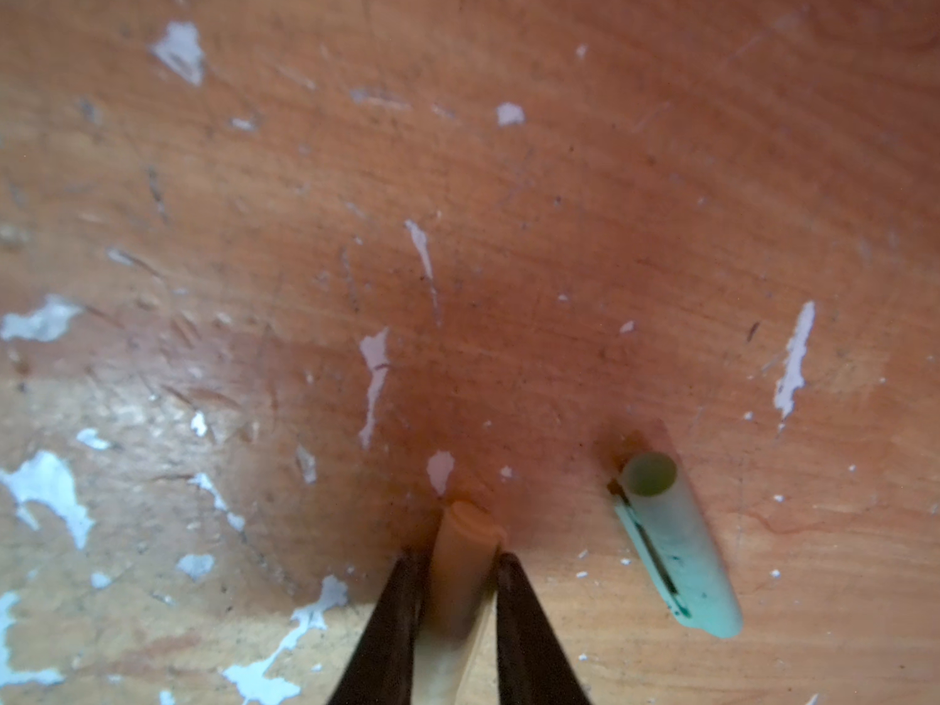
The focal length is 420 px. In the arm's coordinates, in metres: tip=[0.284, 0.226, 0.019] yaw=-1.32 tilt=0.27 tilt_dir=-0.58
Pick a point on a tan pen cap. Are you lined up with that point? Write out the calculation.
Tan pen cap: at (454, 579)
Where the gripper would land: (452, 578)
Error right in the image ≈ 0.000 m
Error up in the image ≈ 0.003 m
Image right, in the arm's axes = (cos(yaw), sin(yaw)) = (cos(-1.32), sin(-1.32)) = (0.248, -0.969)
Image up, in the arm's axes = (-sin(yaw), cos(yaw)) = (0.969, 0.248)
Move = error right · image right + error up · image up = 0.000 · (0.248, -0.969) + 0.003 · (0.969, 0.248) = (0.003, 0.001) m
Target = tip + move = (0.284, 0.226) + (0.003, 0.001) = (0.287, 0.227) m
Distance to move = √(0.003² + 0.001²) = 0.003 m
Lined up (within 0.02 m)? 0.003 < 0.02, so yes
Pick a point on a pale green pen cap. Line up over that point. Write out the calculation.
Pale green pen cap: at (676, 546)
Where the gripper would land: (452, 578)
Error right in the image ≈ 0.052 m
Error up in the image ≈ 0.004 m
Image right, in the arm's axes = (cos(yaw), sin(yaw)) = (cos(-1.32), sin(-1.32)) = (0.248, -0.969)
Image up, in the arm's axes = (-sin(yaw), cos(yaw)) = (0.969, 0.248)
Move = error right · image right + error up · image up = 0.052 · (0.248, -0.969) + 0.004 · (0.969, 0.248) = (0.017, -0.049) m
Target = tip + move = (0.284, 0.226) + (0.017, -0.049) = (0.301, 0.177) m
Distance to move = √(0.017² + (-0.049)²) = 0.052 m
Lined up before moving (within 0.02 m)? 0.052 ≥ 0.02, so no
